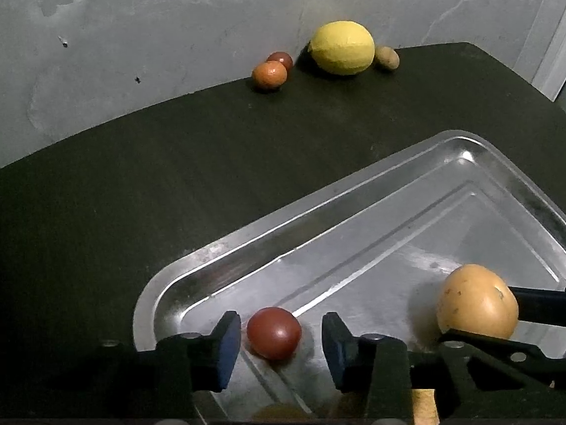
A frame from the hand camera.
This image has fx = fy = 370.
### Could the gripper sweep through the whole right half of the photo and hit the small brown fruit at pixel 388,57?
yes

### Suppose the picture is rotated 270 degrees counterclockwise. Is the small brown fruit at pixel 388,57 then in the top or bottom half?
bottom

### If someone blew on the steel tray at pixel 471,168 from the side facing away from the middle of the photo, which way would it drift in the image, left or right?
left

